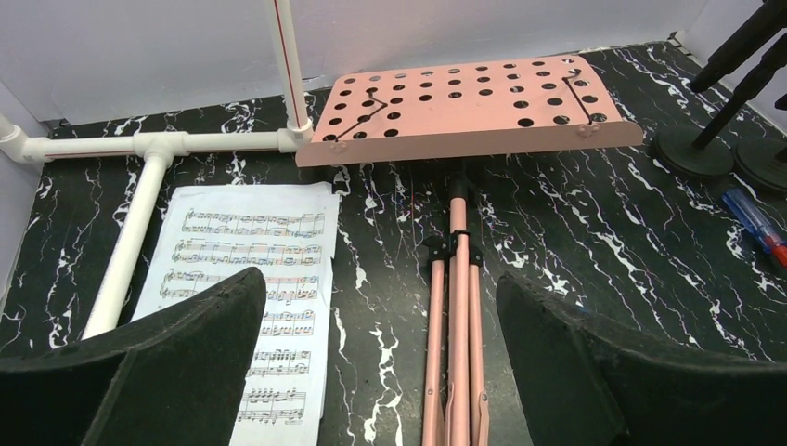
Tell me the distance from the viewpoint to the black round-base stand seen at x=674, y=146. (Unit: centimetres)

Roughly 59 cm.

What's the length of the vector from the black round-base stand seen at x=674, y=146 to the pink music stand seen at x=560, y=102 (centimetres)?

Roughly 21 cm.

